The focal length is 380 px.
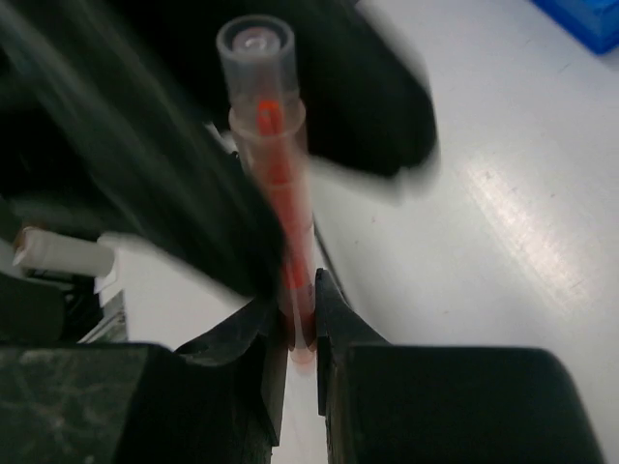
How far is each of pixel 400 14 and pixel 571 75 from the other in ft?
0.982

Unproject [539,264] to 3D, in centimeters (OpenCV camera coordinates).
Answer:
(24.4, 3.9, 41.6)

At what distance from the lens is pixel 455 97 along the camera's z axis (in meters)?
0.530

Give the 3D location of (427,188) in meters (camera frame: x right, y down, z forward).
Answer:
(0.150, -0.056, 0.517)

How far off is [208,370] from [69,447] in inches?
0.69

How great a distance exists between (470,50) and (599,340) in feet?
1.327

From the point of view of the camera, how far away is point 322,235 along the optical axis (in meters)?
0.599

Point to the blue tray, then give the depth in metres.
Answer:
(592, 21), 0.394 metres

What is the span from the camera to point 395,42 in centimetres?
61.9

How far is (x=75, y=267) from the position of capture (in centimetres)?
86.5

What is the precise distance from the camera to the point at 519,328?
410mm

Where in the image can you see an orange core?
(276, 164)

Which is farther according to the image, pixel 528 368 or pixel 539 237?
pixel 539 237

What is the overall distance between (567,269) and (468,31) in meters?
0.364

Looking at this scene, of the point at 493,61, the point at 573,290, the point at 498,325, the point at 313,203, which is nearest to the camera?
the point at 573,290

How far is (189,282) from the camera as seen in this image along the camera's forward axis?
75.0cm

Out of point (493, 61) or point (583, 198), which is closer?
point (583, 198)

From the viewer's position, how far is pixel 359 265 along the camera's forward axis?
546 mm

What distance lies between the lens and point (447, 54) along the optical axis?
1.825 feet
